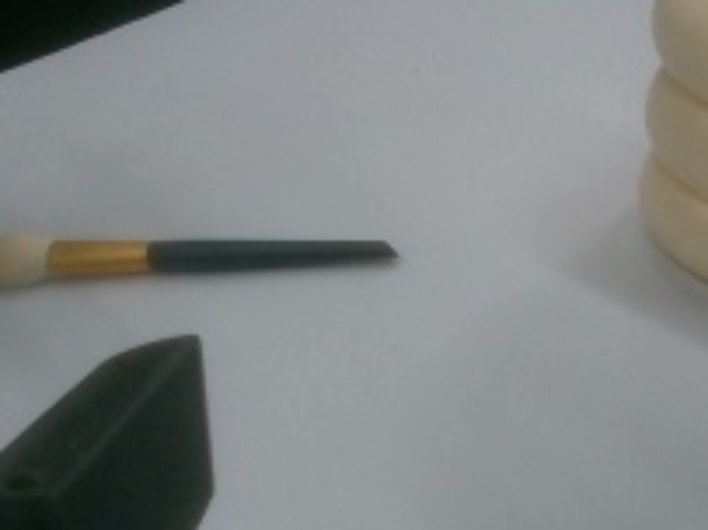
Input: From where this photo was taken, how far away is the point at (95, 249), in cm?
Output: It's 33.2 cm away.
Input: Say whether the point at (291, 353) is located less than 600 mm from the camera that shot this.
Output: yes
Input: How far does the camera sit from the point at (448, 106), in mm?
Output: That's 405 mm.
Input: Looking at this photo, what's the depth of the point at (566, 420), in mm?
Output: Maybe 231 mm.
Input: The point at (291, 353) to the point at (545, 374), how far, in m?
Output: Best guess: 0.091 m.
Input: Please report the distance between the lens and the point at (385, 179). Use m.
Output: I'd say 0.358 m.
